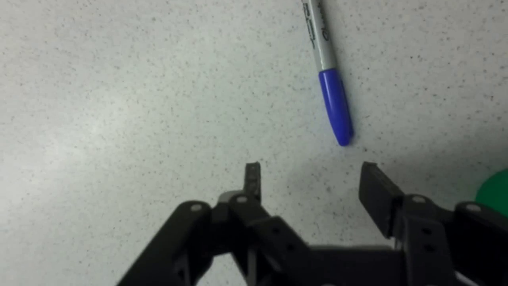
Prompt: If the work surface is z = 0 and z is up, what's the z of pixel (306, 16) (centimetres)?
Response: 0.0 cm

